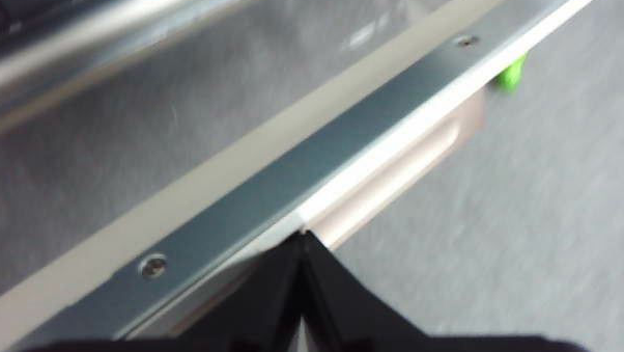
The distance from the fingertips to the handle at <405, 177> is 66mm.
